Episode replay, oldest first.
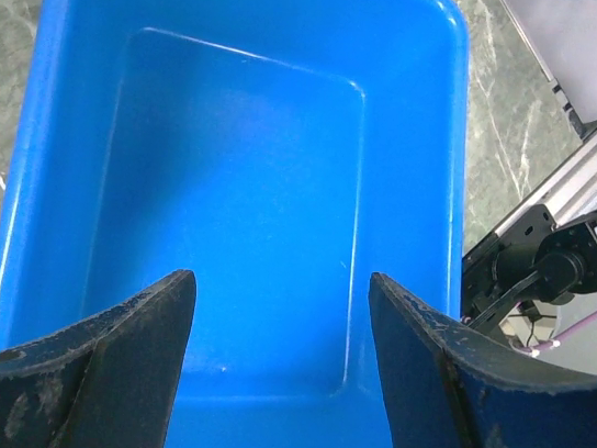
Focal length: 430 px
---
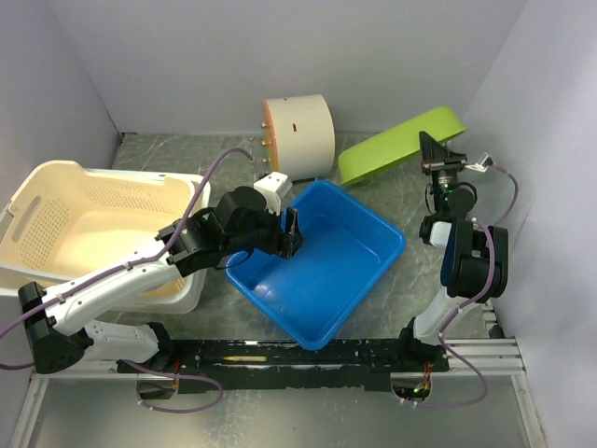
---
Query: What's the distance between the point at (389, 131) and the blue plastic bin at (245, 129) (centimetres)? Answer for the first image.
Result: 13.9
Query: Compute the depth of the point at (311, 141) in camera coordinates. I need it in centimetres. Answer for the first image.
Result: 43.6
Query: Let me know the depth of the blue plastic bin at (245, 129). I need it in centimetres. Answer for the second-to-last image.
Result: 41.5
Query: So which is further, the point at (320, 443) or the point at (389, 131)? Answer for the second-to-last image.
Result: point at (389, 131)
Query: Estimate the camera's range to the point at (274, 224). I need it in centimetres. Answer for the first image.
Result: 41.2
